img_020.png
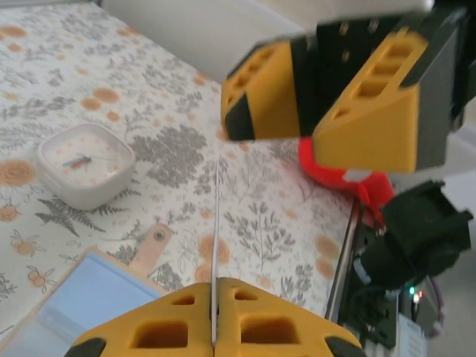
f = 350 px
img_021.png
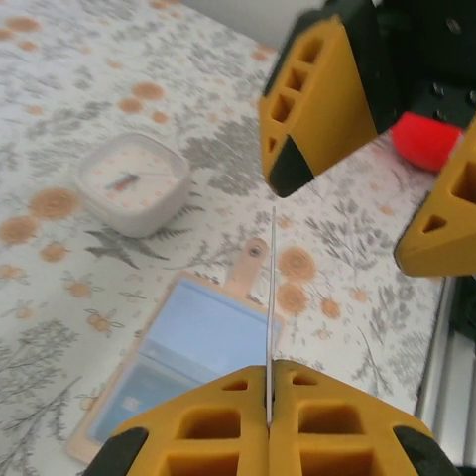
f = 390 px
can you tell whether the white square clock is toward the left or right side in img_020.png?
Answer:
Left
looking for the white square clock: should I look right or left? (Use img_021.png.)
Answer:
Left
